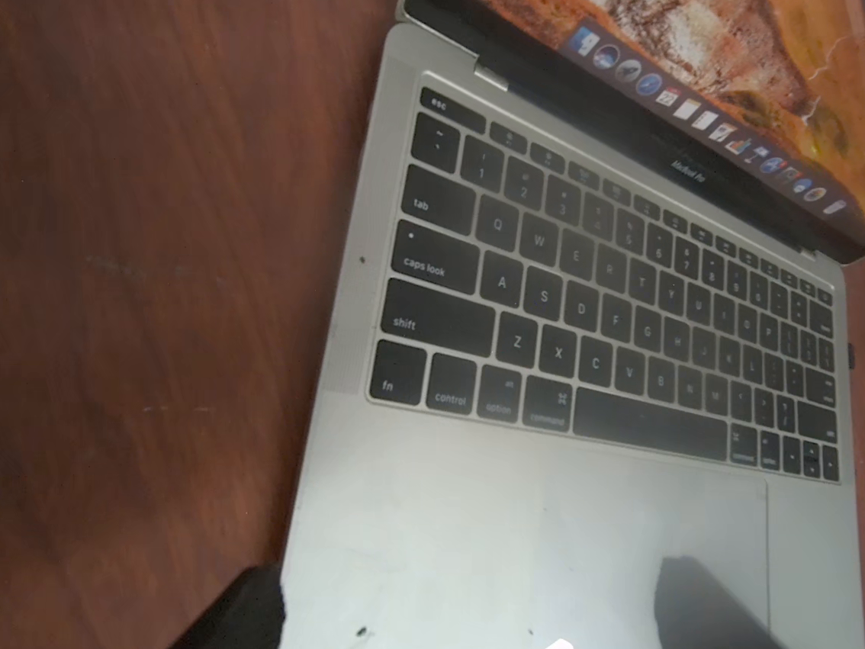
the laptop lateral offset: right: 9.7 cm
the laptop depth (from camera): 19.7 cm
